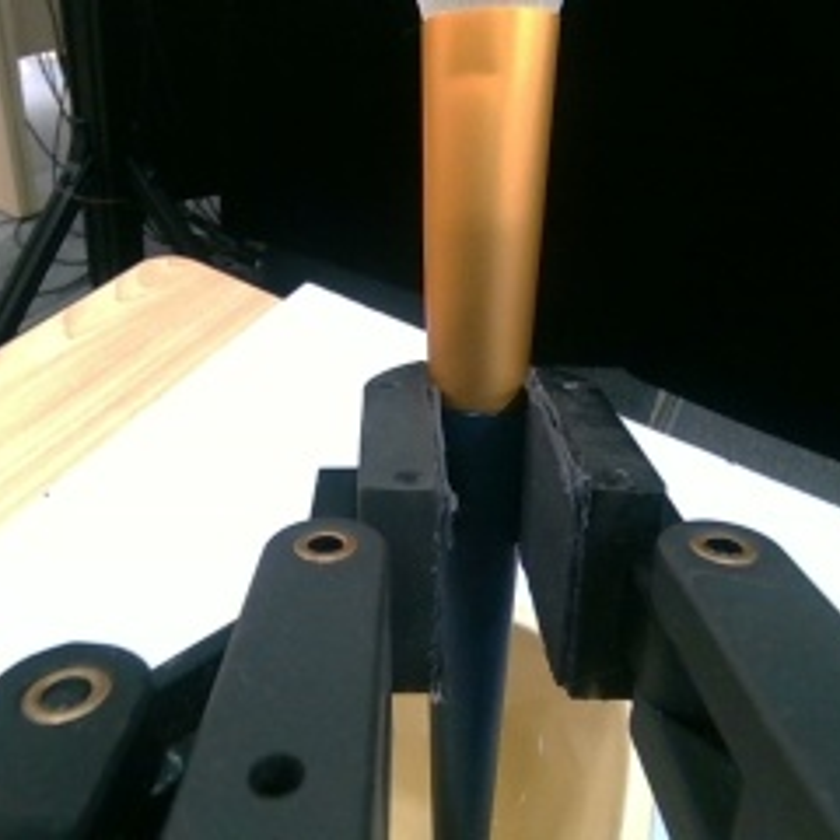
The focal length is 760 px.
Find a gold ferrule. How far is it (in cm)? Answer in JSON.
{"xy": [488, 43], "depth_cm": 7.8}
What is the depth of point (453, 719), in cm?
10.8
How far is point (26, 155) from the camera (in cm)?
158.1
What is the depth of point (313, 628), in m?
0.06
